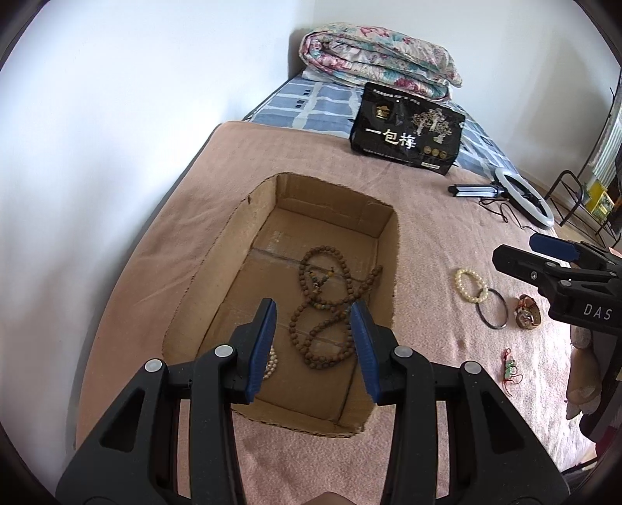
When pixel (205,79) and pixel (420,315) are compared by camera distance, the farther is pixel (205,79).
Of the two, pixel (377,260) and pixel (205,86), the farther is pixel (205,86).
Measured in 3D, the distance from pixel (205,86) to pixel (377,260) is 17.6 inches.
